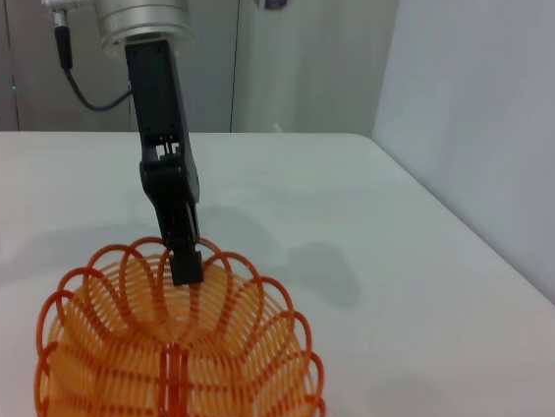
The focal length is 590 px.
What's the distance from my viewpoint to the basket at (175, 369), in cm? Round it. Answer: 40 cm
distance from camera to the spot at (101, 119), in cm? Round it. Answer: 166 cm
Distance from camera to the wall at (484, 102): does it exceed 48 cm? Answer: yes
Tell me how far it is between the wall at (484, 102) and the spot at (215, 374). (Unit: cm) Round it. Answer: 44 cm
Please compare the spot at (215, 374) and the spot at (393, 171) and say which is nearer to the camera. Answer: the spot at (215, 374)
Looking at this photo, what's the depth of the spot at (4, 19), in cm? Round it. Answer: 150 cm
Measure the basket at (175, 369) to the spot at (393, 171), straight line. (Unit: cm) Round it. Answer: 49 cm
